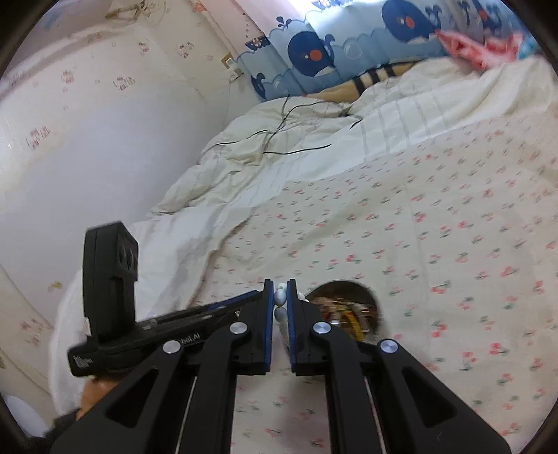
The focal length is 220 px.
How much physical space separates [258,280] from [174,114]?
98.7 cm

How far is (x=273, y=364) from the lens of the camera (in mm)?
213

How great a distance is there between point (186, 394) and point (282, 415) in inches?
6.36

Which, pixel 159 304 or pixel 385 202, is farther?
pixel 159 304

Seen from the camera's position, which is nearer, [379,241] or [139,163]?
[379,241]

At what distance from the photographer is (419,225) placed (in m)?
0.230

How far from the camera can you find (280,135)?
729 millimetres

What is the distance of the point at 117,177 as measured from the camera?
643mm

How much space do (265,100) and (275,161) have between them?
0.449 metres

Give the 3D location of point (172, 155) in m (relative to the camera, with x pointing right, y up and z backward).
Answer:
(-0.486, 0.358, -0.839)

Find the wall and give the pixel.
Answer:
(87, 147)

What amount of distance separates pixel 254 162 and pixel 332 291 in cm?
66.4

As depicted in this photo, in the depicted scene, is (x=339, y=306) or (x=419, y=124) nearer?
(x=339, y=306)

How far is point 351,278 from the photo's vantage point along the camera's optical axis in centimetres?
24.7

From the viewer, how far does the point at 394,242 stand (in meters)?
0.240

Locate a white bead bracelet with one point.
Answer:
(280, 297)

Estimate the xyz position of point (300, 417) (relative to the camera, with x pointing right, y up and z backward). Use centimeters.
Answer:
(2.0, -17.3, -14.8)

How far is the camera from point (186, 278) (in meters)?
0.465

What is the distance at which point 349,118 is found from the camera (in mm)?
601
